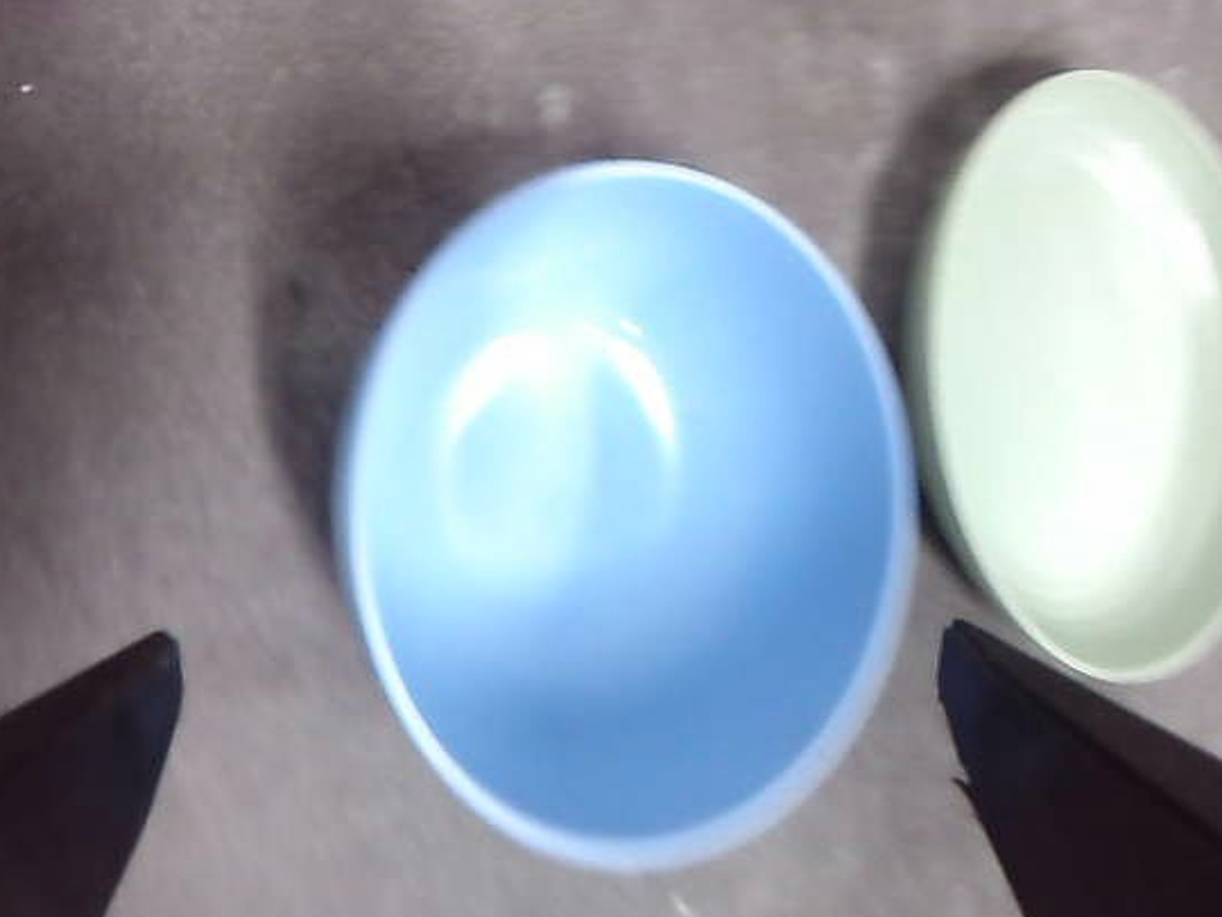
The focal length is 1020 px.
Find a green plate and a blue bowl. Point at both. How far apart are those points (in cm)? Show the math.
Green plate: pixel (1087, 356), depth ~ 36.5 cm
Blue bowl: pixel (625, 487), depth ~ 25.7 cm
Offset across the image ~ 17.4 cm
Depth offset = 36.5 - 25.7 = 10.8 cm
Distance = sqrt(offset across the image**2 + depth offset**2) = sqrt(17.4**2 + 10.8**2) = 20.5 cm
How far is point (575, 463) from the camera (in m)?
0.251
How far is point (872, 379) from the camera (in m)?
0.244
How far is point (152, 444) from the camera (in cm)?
20.9
